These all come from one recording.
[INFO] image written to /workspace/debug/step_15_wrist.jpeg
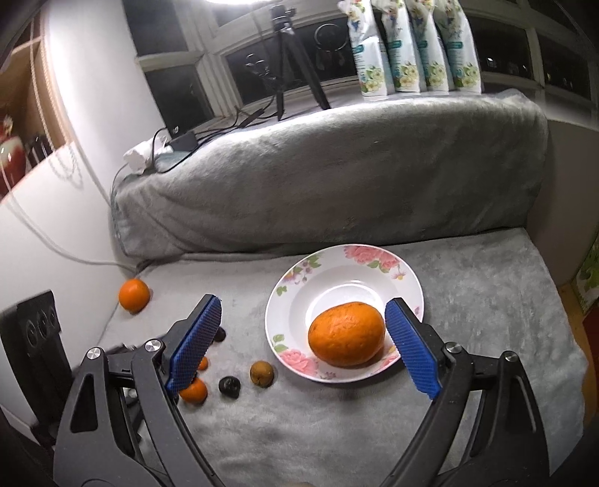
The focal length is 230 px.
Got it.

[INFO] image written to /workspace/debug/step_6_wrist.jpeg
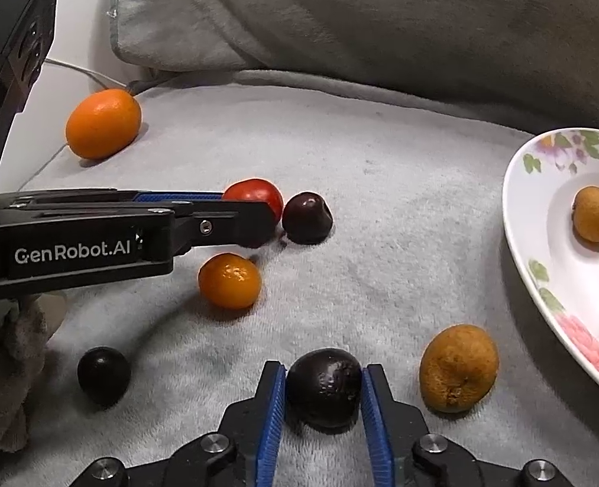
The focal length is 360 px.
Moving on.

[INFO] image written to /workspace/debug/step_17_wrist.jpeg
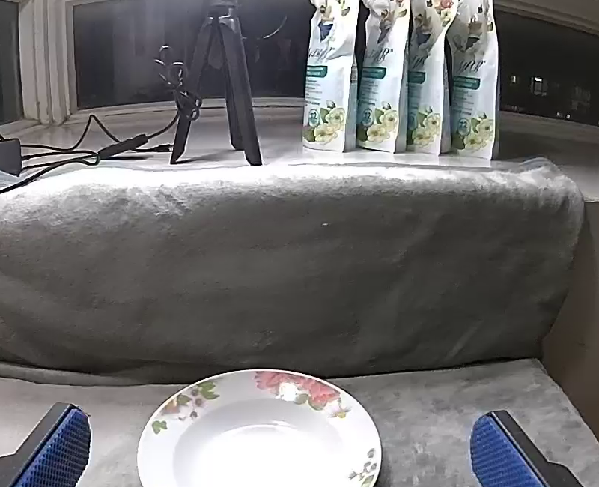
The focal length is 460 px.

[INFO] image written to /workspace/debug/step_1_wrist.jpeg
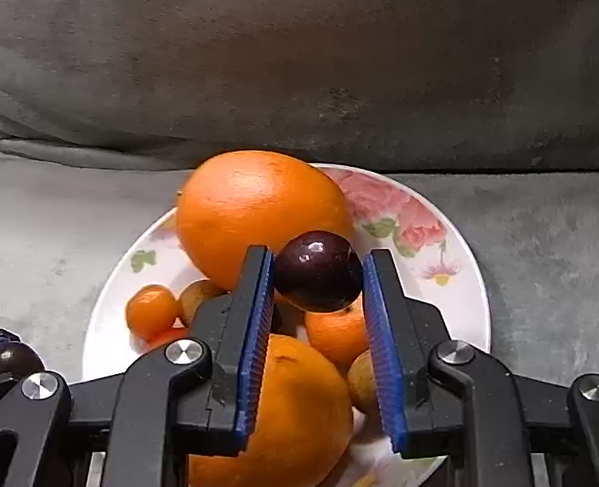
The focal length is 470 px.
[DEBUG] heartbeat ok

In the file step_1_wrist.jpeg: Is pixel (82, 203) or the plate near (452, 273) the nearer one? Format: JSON {"answer": "plate near (452, 273)"}
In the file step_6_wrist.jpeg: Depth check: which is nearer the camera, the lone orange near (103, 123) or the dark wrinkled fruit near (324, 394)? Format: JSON {"answer": "dark wrinkled fruit"}
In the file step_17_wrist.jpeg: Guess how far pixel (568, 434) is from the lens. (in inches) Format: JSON {"answer_in": 13.4}
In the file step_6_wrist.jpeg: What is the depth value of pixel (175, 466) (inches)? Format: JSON {"answer_in": 2.5}
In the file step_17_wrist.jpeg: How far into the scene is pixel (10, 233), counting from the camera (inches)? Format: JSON {"answer_in": 13.8}
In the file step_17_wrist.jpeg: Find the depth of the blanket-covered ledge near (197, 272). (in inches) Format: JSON {"answer_in": 15.0}
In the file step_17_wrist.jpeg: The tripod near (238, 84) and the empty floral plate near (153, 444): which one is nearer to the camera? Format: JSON {"answer": "empty floral plate"}
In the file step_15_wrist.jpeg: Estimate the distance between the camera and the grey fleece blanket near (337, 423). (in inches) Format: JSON {"answer_in": 6.5}
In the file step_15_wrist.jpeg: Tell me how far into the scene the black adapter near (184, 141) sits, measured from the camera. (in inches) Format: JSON {"answer_in": 15.8}
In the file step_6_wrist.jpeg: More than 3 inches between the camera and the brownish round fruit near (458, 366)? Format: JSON {"answer": true}
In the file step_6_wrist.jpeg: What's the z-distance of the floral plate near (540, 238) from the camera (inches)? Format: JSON {"answer_in": 5.0}
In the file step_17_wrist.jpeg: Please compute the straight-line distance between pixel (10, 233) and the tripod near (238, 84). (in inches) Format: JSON {"answer_in": 10.2}
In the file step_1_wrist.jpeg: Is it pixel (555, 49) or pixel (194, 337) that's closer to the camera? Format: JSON {"answer": "pixel (194, 337)"}
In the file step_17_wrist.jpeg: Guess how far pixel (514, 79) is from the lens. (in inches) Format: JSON {"answer_in": 44.9}
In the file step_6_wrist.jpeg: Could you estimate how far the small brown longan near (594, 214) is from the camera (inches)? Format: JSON {"answer_in": 5.1}
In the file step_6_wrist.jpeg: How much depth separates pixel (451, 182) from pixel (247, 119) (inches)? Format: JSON {"answer_in": 3.7}
